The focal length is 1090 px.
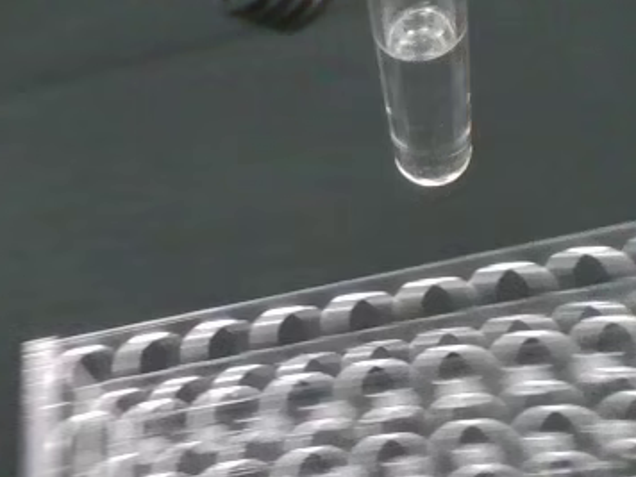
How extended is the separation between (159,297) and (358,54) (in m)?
0.148

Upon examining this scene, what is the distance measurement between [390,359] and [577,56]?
164mm

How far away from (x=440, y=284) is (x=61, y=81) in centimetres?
22.8

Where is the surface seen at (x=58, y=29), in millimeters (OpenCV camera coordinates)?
(-135, -109, 557)

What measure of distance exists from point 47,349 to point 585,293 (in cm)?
19.5

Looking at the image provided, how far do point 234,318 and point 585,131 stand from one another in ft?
0.551

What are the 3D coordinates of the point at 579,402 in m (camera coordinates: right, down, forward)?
(0.090, 0.057, 0.393)

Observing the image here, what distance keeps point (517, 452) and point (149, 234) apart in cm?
18.2

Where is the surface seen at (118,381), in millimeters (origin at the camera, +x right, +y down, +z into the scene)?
(-75, 54, 411)

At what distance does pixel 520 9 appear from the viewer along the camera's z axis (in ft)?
1.640

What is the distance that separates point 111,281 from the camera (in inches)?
18.29

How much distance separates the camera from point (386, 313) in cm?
42.3

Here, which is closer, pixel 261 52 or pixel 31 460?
pixel 31 460

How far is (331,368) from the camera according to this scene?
1.369 ft

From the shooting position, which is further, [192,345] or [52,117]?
[52,117]

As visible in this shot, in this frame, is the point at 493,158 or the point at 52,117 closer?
the point at 493,158

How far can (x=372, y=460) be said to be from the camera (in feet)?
1.301

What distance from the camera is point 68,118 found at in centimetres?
52.1

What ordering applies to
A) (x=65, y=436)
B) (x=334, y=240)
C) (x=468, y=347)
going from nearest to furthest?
1. (x=65, y=436)
2. (x=468, y=347)
3. (x=334, y=240)

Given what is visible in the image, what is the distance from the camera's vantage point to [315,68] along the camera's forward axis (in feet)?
1.661

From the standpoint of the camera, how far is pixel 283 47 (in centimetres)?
51.7

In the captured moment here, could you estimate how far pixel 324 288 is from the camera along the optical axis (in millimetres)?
431

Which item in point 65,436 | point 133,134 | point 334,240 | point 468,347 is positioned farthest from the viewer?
point 133,134
